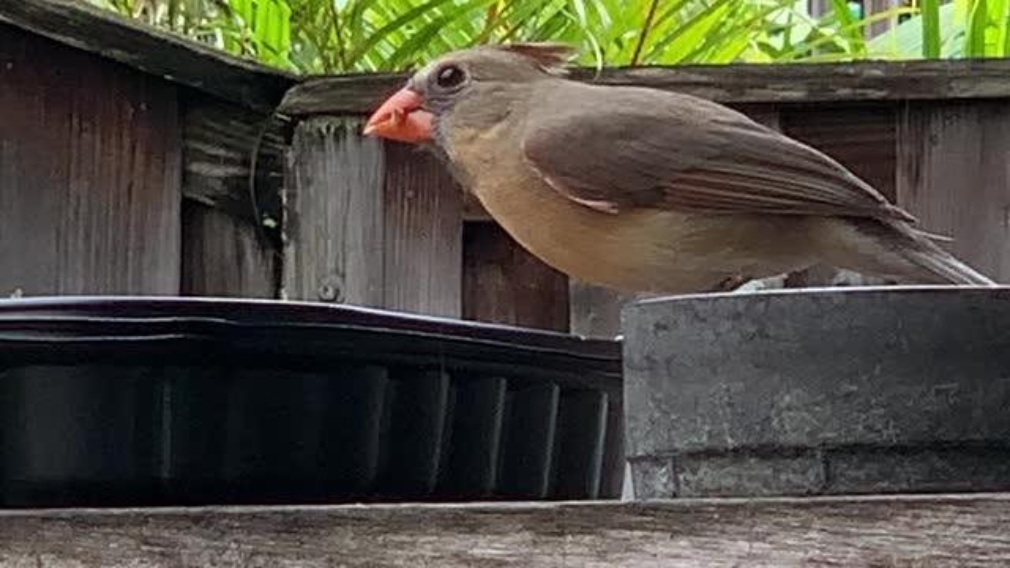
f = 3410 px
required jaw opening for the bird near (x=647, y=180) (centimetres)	5.8
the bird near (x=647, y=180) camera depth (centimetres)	98.4
